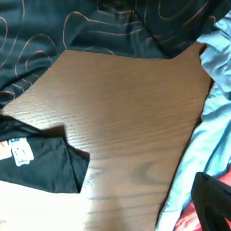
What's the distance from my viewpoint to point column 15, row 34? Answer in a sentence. Point column 15, row 34 is at a depth of 23.6 centimeters.
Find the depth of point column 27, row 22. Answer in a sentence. Looking through the camera, point column 27, row 22 is about 23.6 centimeters away.
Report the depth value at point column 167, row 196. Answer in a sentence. Point column 167, row 196 sits 34.1 centimeters from the camera.
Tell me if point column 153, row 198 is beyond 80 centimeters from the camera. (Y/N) N
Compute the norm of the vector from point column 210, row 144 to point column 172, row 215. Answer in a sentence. The distance separating point column 210, row 144 and point column 172, row 215 is roughly 12.1 centimeters.
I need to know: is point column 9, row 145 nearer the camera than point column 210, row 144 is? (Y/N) Y
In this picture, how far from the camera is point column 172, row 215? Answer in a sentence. Relative to the camera, point column 172, row 215 sits at a depth of 33.2 centimeters.
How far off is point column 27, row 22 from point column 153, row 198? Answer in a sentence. Point column 153, row 198 and point column 27, row 22 are 30.9 centimeters apart.
